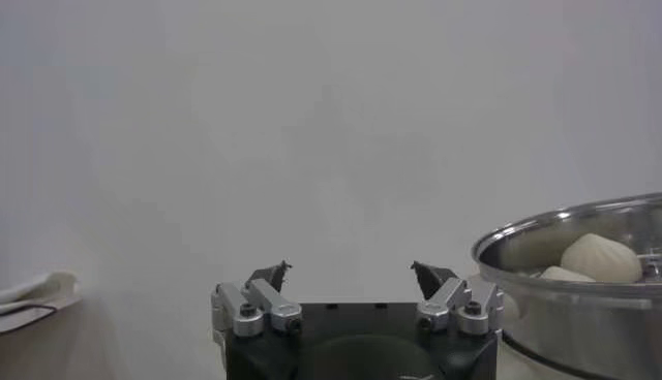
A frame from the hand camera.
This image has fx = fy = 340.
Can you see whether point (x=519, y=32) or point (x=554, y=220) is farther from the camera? Point (x=519, y=32)
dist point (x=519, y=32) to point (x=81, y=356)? Roughly 0.998 m
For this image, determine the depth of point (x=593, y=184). Roughly 0.662 m
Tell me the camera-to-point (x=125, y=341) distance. Roughly 0.615 m
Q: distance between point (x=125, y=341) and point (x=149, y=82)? Roughly 0.470 m
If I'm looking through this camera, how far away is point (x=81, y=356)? Roughly 0.612 m
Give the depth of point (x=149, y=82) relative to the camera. Roughly 0.594 m
